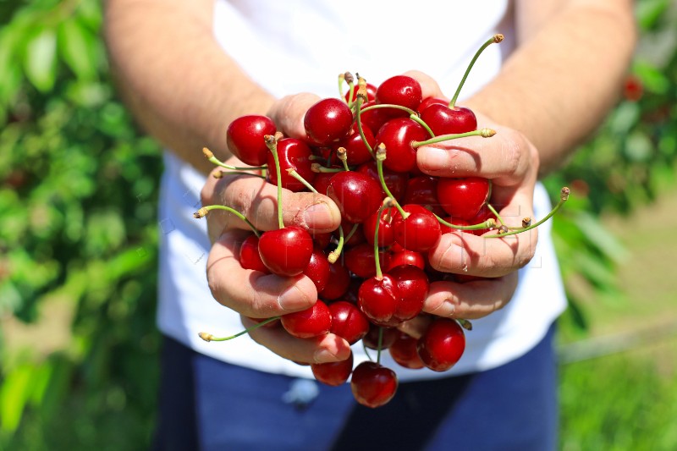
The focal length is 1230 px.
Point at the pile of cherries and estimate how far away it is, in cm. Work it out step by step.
Location: (371, 222)
Endpoints: (358, 75), (381, 403)
Size in the image = √((381 − 358)² + (403 − 75)²) = 329 px
Actual size ≈ 17.2 cm
Distance from the camera = focal length × actual size / size in the image = 1230 × 17.2 / 329 = 64.3 cm
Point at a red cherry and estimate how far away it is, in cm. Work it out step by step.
Location: (355, 195)
Endpoints: (332, 177), (375, 211)
Size in the image = √((375 − 332)² + (211 − 177)²) = 55 px
Actual size ≈ 2.8 cm
Distance from the camera = focal length × actual size / size in the image = 1230 × 2.8 / 55 = 62.6 cm
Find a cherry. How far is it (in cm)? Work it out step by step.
Location: (448, 119)
Endpoints: (421, 116), (476, 123)
Size in the image = √((476 − 421)² + (123 − 116)²) = 55 px
Actual size ≈ 2.9 cm
Distance from the camera = focal length × actual size / size in the image = 1230 × 2.9 / 55 = 64.9 cm
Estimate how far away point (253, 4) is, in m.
0.898
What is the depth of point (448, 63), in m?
0.882
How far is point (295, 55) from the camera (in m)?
0.888
